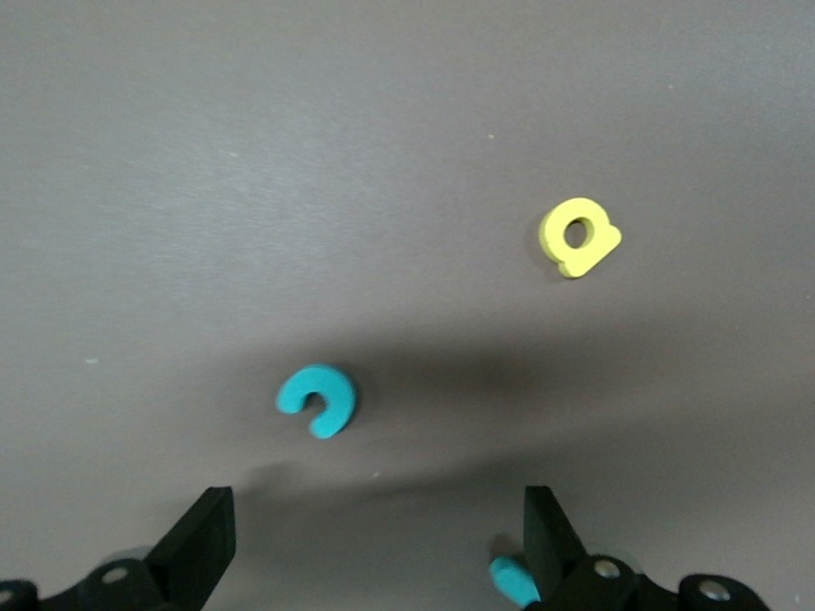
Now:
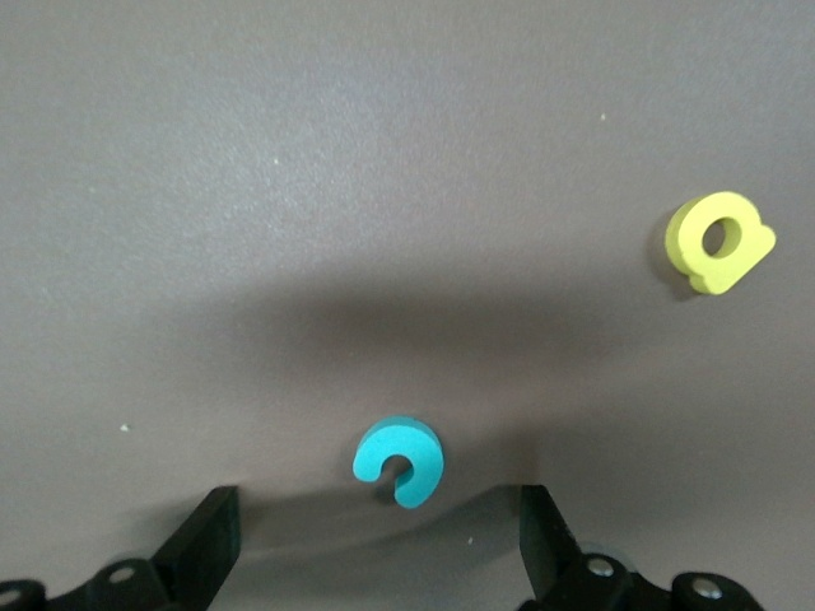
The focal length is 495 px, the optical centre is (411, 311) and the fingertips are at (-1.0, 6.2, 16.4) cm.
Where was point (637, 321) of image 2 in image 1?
[518, 297]
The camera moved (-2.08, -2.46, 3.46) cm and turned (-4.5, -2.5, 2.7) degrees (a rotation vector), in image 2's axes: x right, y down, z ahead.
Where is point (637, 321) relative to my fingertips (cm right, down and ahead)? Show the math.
Match in image 1: (518, 297)
Lens distortion: small
Without the rotation = (518, 297) rotated by (4.5, 2.5, -2.7) degrees = (540, 252)
Shift in x = 540 − 637 = -97 px
Pixels from centre = 540 − 411 = 129 px
Depth = (focal length × move right − pixels from centre × move ahead) ÷ shift = (495 × (-2.08) − 129 × 3.46) ÷ (-97) = (-1029.6 − 446.34) ÷ (-97) = -1475.94 ÷ (-97) = 15.2 cm
Right of the camera = (x − centre x) × depth ÷ focal length = (637 − 411) × 15.2 ÷ 495 = 6.9 cm
Down from the camera = (y − centre y) × depth ÷ focal length = (321 − 311) × 15.2 ÷ 495 = 0.3 cm
Offset = (right, down, depth) − fingertips = (6.9, 0.3, 15.2) − (-1.0, 6.2, 16.4) = (7.9, -5.9, -1.2) cm
Is that point where the fingertips would close? no
